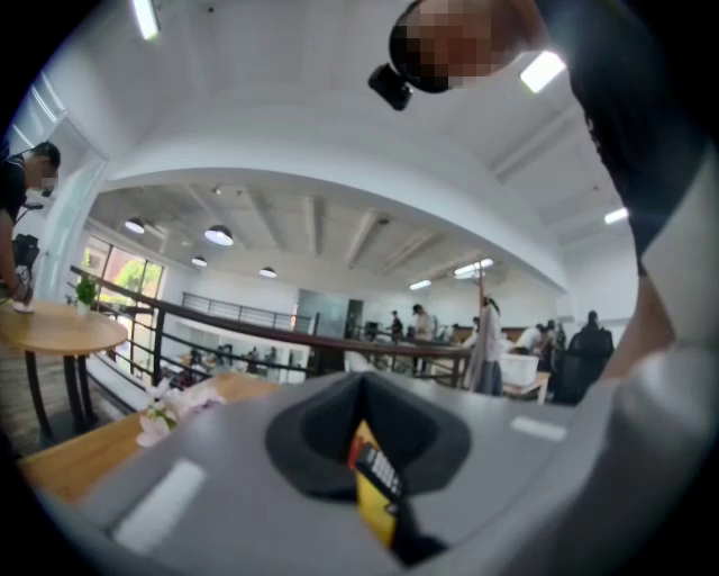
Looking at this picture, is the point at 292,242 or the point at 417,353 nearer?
the point at 417,353

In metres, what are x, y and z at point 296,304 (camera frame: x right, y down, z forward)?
(-2.468, 0.616, 6.215)

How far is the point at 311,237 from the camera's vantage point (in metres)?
5.05

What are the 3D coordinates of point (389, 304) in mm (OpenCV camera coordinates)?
(1170, 656, 6793)

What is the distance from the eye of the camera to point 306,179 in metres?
1.16

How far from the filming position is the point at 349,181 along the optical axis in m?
1.22

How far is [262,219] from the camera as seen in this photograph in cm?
398.4

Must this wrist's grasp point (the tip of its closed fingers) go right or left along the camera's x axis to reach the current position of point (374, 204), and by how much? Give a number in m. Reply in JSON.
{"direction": "right", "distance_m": 0.114}

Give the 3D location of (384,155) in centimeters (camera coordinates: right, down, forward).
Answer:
(23.3, -127.7, 137.6)

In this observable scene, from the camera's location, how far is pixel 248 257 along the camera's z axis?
5798 millimetres

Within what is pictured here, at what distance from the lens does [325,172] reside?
3.872 feet

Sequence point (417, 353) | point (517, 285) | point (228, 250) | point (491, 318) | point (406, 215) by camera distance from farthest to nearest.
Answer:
1. point (228, 250)
2. point (517, 285)
3. point (406, 215)
4. point (417, 353)
5. point (491, 318)

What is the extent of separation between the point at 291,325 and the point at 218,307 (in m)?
3.09

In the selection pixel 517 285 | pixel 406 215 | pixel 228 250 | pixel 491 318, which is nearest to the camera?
pixel 491 318

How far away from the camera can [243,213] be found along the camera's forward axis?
3.90 meters

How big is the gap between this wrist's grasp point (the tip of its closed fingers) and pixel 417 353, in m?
1.28

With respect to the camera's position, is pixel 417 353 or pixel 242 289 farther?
pixel 242 289

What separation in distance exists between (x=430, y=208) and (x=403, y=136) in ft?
3.40

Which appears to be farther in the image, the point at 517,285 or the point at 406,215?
the point at 517,285

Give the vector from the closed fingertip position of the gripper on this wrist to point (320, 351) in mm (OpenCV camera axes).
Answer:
(-267, 360, 938)

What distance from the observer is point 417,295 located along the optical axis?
687.8 centimetres

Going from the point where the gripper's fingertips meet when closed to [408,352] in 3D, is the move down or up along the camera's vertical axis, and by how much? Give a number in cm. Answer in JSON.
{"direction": "down", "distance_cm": 43.2}

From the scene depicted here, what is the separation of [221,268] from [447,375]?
24.880ft

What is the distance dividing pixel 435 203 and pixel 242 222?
5363mm

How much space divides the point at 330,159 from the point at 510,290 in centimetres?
548.3

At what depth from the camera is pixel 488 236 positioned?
5.037 ft

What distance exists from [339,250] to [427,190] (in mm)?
4830
